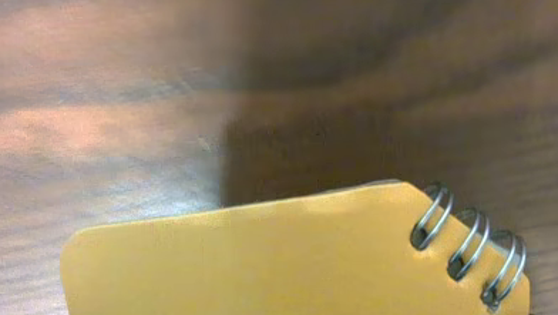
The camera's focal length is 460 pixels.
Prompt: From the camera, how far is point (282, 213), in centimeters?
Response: ~7.3 cm.

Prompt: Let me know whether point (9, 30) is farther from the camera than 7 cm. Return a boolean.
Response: True

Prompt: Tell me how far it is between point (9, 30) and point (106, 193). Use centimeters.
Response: ~5.3 cm.

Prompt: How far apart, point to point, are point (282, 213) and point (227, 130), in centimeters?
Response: ~6.8 cm.

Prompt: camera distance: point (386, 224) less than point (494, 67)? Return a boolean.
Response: True

